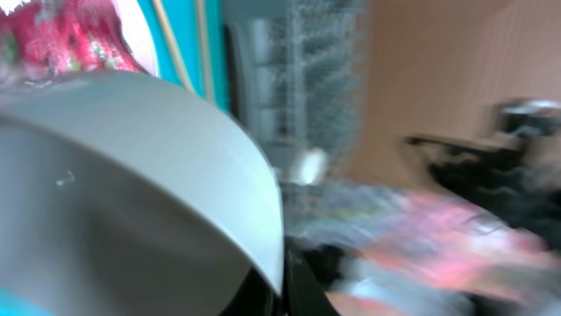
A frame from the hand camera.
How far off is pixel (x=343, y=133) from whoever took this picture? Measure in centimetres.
Roughly 79.1 centimetres.
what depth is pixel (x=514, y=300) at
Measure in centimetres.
Depth: 41.7 centimetres.
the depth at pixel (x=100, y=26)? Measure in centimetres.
It's about 20.4 centimetres away.
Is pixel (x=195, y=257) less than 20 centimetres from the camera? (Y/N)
Y
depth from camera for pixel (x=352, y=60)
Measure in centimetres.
75.0 centimetres from the camera.
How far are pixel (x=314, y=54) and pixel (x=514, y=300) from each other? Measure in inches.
I get 20.3 inches.
